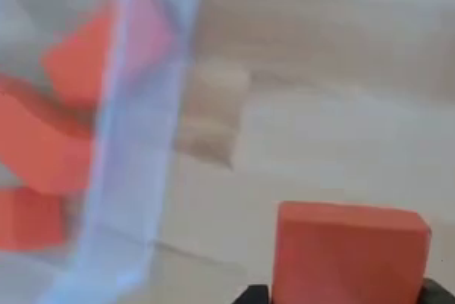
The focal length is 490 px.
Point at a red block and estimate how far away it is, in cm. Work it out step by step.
Position in the image: (37, 137)
Opposite edges: (6, 167), (48, 99)
Size in pixels = sqrt((48 - 6)**2 + (167 - 99)**2) = 80 px
Actual size ~ 3.7 cm
Distance = focal length * actual size / size in pixels = 490 * 3.7 / 80 = 22.7 cm
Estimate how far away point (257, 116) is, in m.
0.221
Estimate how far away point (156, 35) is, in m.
0.209
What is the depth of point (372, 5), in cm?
20.2
